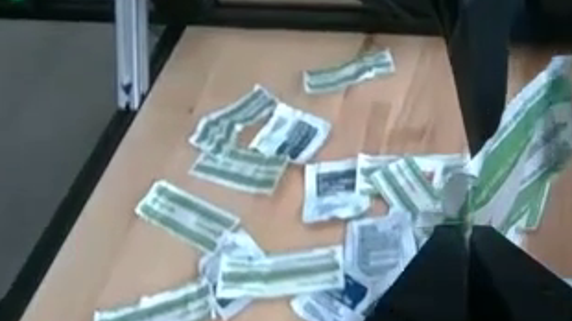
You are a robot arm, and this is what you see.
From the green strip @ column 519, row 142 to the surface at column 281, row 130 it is 0.385 m.
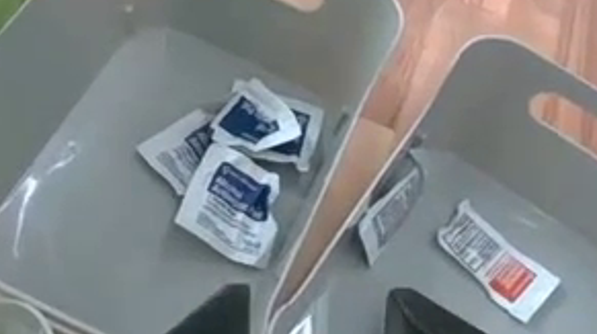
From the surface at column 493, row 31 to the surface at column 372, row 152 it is 0.131 m.
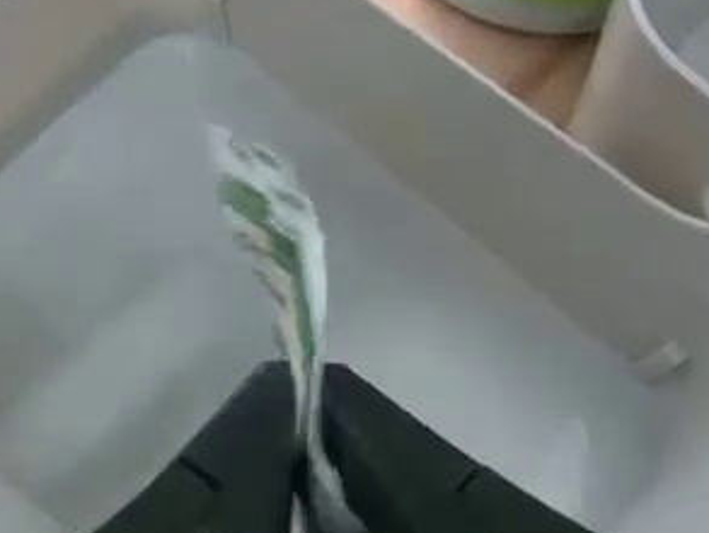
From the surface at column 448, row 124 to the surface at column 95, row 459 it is 0.114 m.
